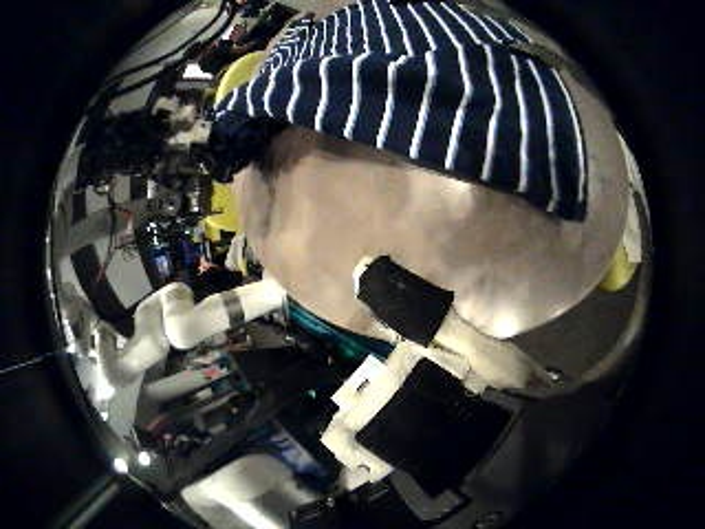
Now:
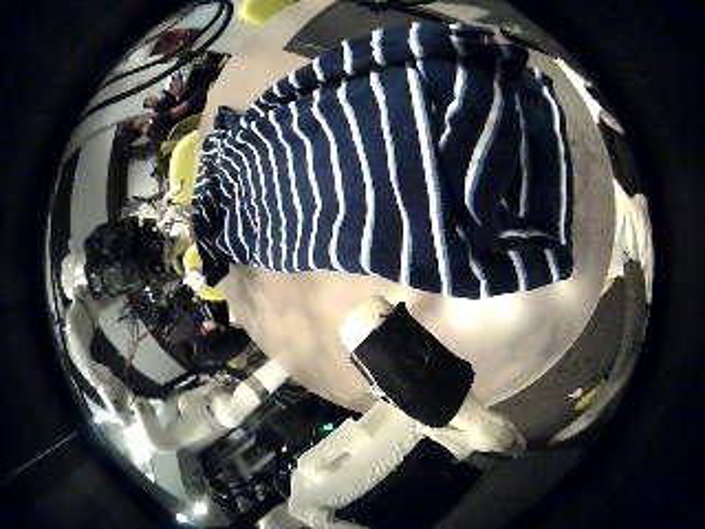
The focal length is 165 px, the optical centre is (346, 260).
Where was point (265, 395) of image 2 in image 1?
[238, 320]
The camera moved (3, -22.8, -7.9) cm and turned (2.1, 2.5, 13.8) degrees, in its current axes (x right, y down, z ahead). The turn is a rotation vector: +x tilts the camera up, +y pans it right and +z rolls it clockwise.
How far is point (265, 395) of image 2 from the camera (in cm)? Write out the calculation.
Same point in image 1: (238, 320)
Lens distortion: too large to triangulate
Depth by eye ≈ 41.9 cm
